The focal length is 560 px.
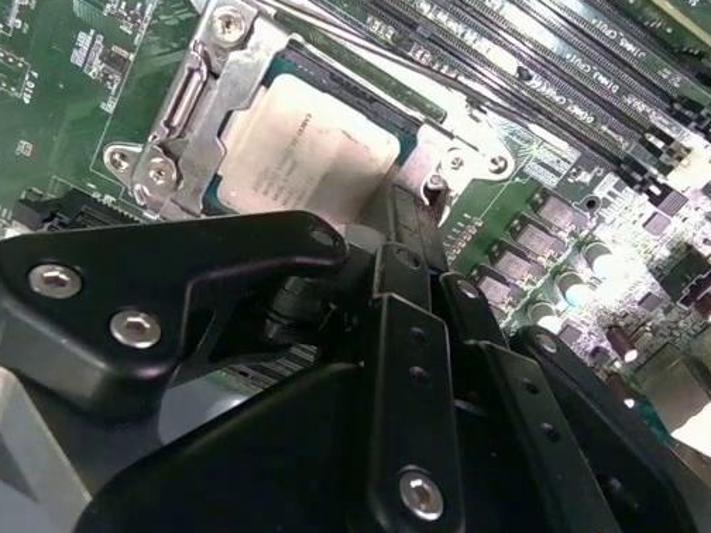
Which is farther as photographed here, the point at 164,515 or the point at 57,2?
the point at 57,2

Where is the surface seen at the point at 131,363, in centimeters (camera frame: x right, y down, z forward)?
(-2.7, 1.2, 6.9)

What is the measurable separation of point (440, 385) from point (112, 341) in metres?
0.047

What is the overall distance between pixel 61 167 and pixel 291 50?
0.257 feet

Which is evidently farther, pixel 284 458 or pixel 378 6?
pixel 378 6

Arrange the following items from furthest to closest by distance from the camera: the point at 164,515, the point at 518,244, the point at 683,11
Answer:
the point at 518,244, the point at 683,11, the point at 164,515

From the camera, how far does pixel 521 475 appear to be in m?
0.081

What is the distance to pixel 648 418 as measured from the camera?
20.4 centimetres

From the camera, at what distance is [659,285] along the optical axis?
0.597 feet

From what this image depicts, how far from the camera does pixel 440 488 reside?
68mm

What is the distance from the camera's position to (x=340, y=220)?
16.5 centimetres

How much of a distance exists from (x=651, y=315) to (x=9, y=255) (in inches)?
7.34

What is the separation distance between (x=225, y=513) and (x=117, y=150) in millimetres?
129

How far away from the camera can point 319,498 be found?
2.66 inches

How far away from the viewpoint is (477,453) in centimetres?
8.7

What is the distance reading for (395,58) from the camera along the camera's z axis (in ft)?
0.480

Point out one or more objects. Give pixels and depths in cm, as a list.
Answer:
- socket (196, 85): 14.6 cm

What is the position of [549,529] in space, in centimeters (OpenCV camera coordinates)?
(2.5, 3.3, 7.1)
